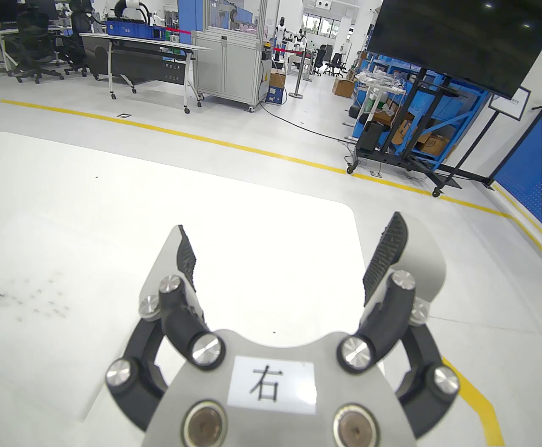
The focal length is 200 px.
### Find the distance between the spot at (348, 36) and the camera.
188.4 in

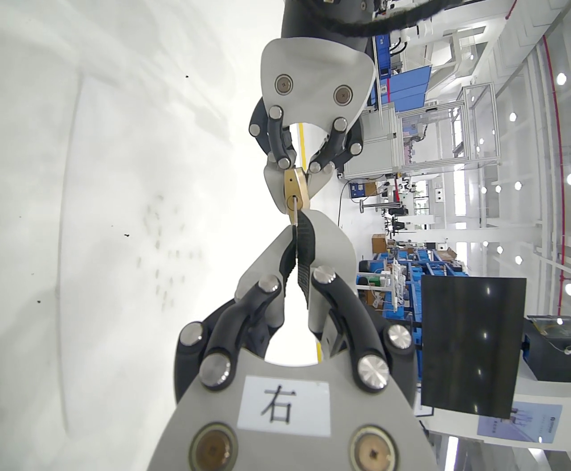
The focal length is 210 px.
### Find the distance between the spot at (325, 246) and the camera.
4.0 in

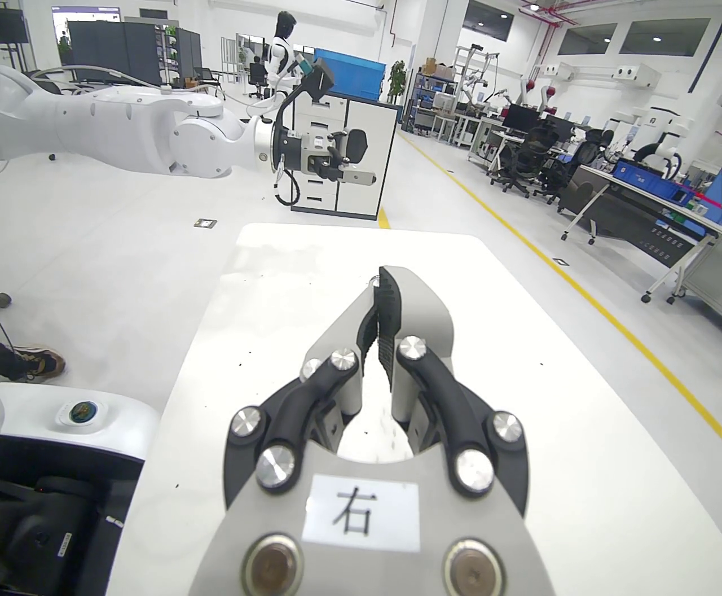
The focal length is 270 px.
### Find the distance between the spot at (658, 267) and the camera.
98.6 in

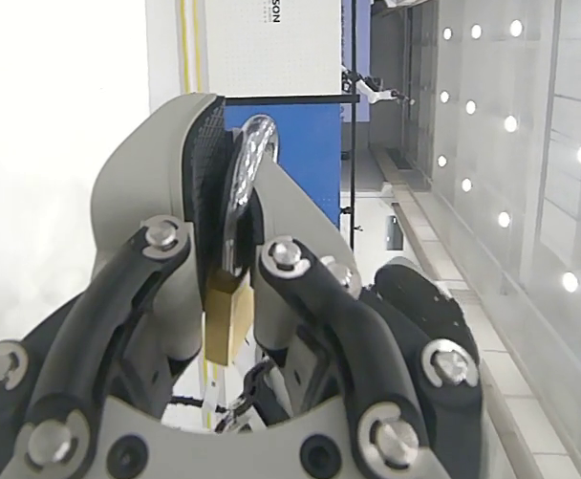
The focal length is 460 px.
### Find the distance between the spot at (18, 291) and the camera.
14.7 in

